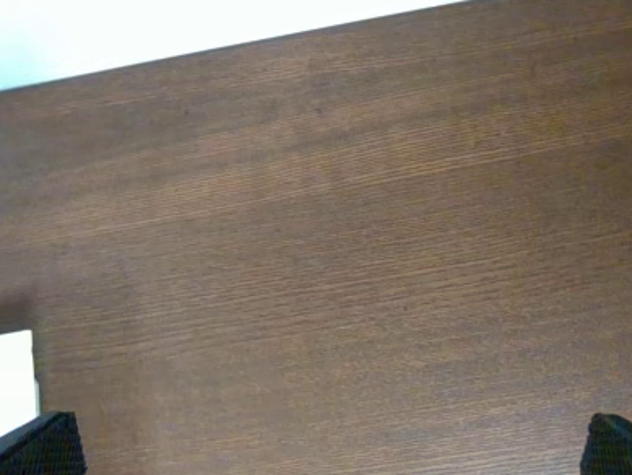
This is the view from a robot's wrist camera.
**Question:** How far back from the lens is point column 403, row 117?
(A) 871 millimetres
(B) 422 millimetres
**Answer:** (B) 422 millimetres

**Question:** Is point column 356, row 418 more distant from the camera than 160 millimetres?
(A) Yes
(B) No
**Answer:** (A) Yes

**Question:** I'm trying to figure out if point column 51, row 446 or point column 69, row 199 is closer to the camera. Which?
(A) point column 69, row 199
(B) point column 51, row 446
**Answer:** (B) point column 51, row 446

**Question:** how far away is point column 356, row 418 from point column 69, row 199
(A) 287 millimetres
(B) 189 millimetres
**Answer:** (A) 287 millimetres

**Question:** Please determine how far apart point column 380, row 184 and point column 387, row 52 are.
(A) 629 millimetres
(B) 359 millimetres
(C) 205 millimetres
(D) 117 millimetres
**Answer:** (D) 117 millimetres

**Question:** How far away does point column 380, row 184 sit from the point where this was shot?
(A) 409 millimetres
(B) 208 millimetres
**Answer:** (A) 409 millimetres

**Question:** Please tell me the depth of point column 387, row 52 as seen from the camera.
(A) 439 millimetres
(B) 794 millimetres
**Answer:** (A) 439 millimetres

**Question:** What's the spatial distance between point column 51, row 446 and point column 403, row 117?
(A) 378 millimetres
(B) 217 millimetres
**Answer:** (A) 378 millimetres

